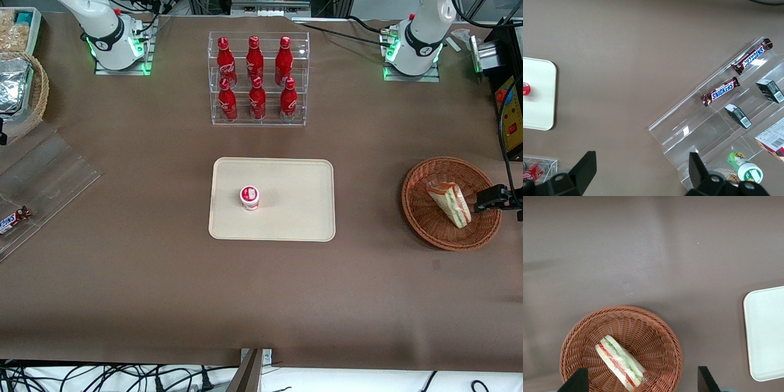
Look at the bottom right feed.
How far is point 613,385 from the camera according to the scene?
1.601 feet

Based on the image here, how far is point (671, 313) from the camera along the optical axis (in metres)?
0.498

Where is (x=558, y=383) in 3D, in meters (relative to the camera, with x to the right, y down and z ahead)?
(-0.260, 0.246, 0.498)

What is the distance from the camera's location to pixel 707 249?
1.608ft

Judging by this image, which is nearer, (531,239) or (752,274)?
(531,239)

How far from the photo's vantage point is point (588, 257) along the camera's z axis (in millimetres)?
476

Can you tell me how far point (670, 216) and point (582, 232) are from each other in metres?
0.226

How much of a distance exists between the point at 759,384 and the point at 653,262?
1.544 ft

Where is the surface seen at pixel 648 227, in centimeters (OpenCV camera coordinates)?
(-1.3, -16.9, 47.8)

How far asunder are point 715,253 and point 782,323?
0.276m

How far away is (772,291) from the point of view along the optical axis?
1.655 feet

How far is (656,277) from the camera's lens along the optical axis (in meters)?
0.489

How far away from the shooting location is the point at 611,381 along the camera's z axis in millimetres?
486

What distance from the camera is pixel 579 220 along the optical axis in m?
0.468

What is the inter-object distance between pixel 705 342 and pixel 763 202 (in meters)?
0.401

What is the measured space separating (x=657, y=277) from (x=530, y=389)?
45.8cm

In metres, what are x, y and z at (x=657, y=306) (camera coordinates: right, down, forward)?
(0.010, 0.033, 0.495)

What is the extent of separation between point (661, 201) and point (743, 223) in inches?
8.77

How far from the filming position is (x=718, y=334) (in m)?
0.510
